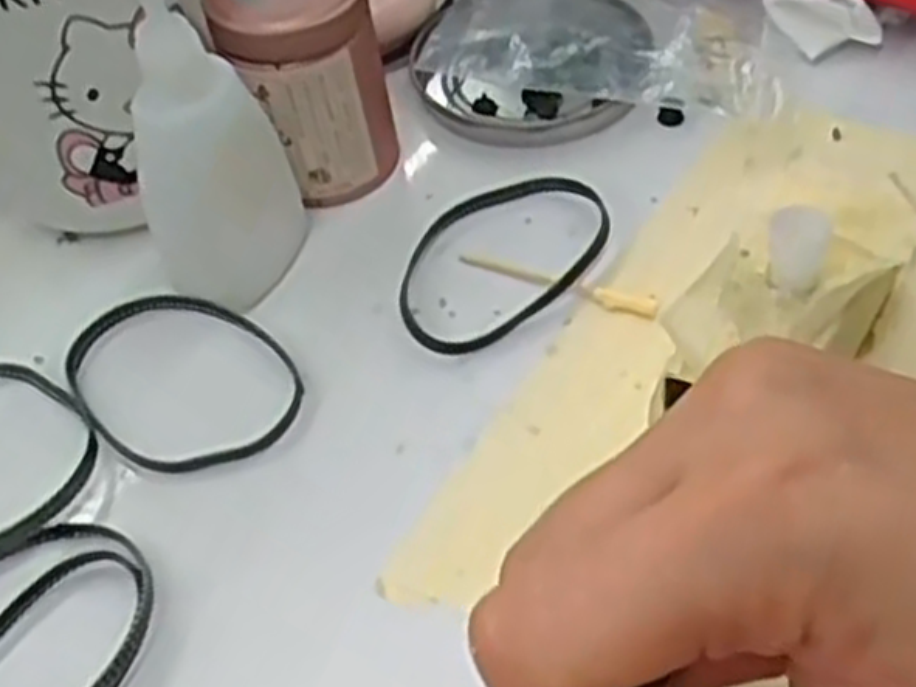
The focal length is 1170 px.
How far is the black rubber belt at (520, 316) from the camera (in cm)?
33.0
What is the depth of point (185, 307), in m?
0.30
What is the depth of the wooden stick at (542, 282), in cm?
32.4
